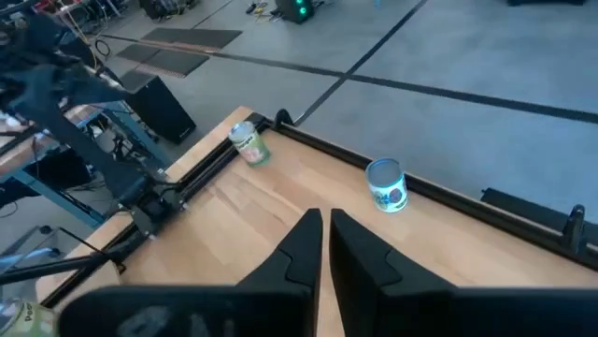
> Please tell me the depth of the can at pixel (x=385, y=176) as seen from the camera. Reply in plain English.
The depth at the can at pixel (x=385, y=176) is 52.0cm.
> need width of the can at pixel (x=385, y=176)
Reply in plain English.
The width of the can at pixel (x=385, y=176) is 5.8cm.
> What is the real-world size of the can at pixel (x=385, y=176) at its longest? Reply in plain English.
The actual length of the can at pixel (x=385, y=176) is close to 10.0cm.
